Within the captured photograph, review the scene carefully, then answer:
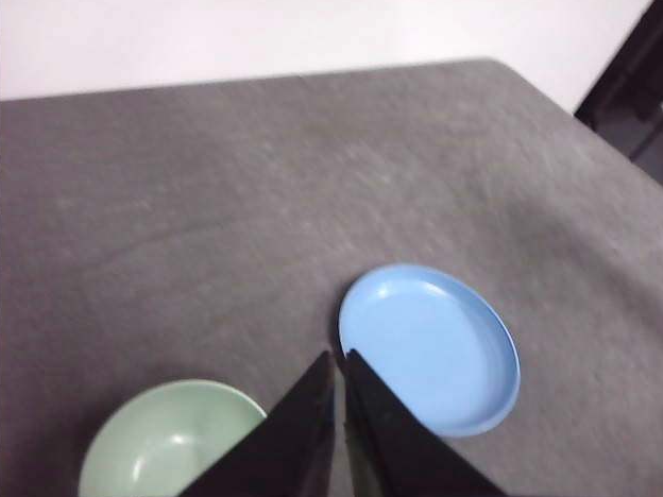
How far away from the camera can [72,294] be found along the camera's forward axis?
1.543 feet

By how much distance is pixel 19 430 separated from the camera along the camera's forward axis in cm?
38.5

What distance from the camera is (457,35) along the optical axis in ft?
3.272

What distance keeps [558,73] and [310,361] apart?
116.4cm

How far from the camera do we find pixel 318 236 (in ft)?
1.980

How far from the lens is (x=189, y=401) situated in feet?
1.305

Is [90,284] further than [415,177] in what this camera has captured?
No

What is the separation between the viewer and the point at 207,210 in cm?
58.4

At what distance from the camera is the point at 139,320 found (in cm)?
47.0

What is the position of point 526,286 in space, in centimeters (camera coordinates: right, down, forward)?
(25.9, 5.0, 63.6)

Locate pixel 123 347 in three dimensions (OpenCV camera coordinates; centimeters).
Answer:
(-19.0, 9.1, 44.9)

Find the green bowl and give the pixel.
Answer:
(168, 445)

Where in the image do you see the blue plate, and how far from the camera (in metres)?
(430,348), 0.525 metres

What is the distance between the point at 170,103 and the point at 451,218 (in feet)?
1.437

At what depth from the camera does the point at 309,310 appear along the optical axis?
525mm

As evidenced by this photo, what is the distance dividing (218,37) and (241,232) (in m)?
0.323

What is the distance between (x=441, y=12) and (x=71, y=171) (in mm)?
723

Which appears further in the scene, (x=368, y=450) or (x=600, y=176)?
(x=600, y=176)
